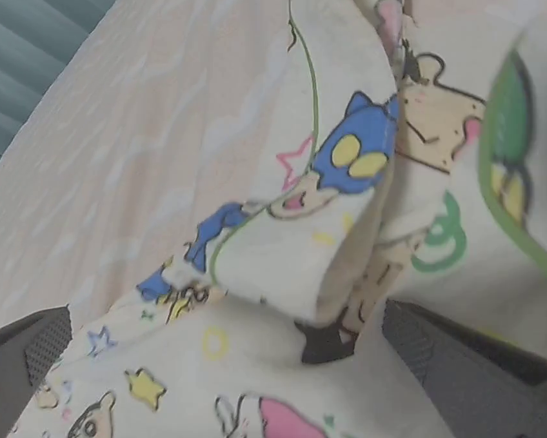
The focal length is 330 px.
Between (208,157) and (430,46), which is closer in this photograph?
(430,46)

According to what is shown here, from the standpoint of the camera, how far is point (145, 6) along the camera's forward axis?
38.9 centimetres

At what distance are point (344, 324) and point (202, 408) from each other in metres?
0.070

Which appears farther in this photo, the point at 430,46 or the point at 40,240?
the point at 40,240

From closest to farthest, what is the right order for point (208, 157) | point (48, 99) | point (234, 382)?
point (234, 382) → point (208, 157) → point (48, 99)

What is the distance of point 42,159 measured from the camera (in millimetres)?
507

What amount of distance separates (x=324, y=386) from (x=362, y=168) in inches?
2.58

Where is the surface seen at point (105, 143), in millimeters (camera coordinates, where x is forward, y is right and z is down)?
(313, -174, -74)

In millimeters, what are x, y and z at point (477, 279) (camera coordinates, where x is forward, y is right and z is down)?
(77, 49, 16)

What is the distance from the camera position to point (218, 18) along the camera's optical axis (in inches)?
7.71

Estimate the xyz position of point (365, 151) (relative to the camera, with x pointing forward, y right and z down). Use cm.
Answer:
(10.1, 2.8, -2.0)

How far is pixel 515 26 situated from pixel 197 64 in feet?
0.627

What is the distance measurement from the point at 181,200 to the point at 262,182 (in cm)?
6.7

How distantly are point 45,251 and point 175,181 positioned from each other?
0.235 meters

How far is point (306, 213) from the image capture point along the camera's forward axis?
0.103 m

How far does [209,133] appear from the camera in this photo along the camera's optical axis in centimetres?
17.6

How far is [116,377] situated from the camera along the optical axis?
6.26 inches

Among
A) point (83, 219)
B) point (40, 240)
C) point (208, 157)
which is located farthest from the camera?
point (40, 240)

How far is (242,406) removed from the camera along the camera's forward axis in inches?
4.65

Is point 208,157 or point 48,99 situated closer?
point 208,157

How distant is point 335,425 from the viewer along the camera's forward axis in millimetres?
94

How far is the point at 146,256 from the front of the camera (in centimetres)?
19.0

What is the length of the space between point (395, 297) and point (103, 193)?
244 mm
